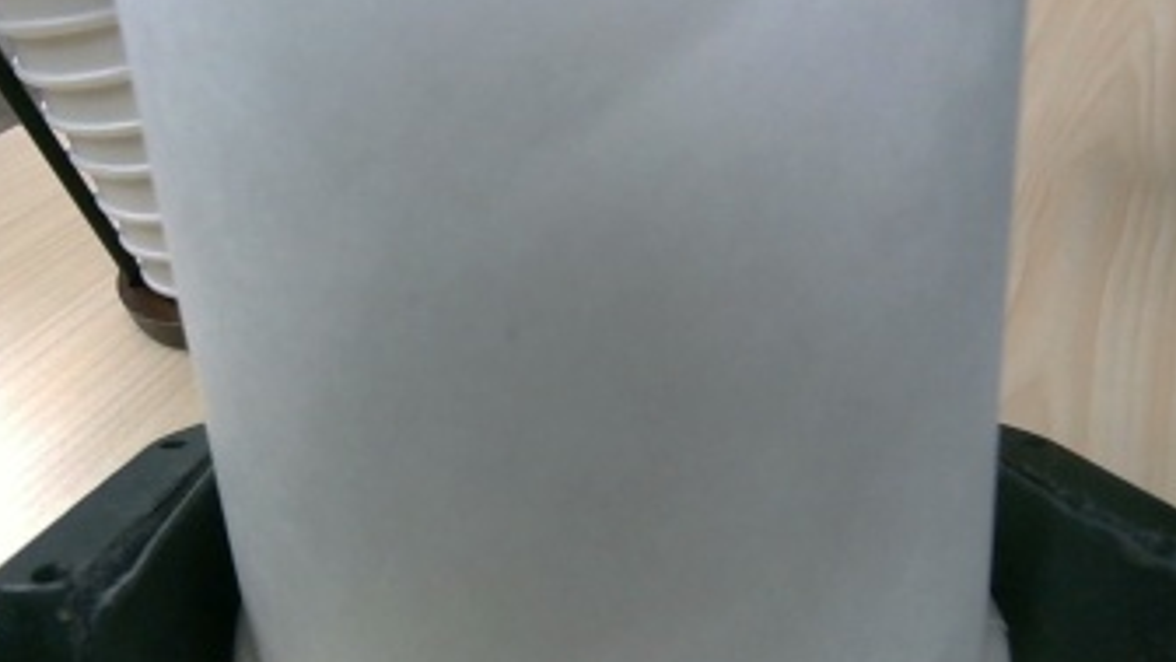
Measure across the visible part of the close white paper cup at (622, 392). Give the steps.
Real size ≈ 6.5 cm
Endpoints: (204, 392), (995, 392)
Size in the image = 995 − 204 = 791 px
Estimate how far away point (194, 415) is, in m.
0.242
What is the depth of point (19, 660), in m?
0.062
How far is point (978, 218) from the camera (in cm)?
5.5
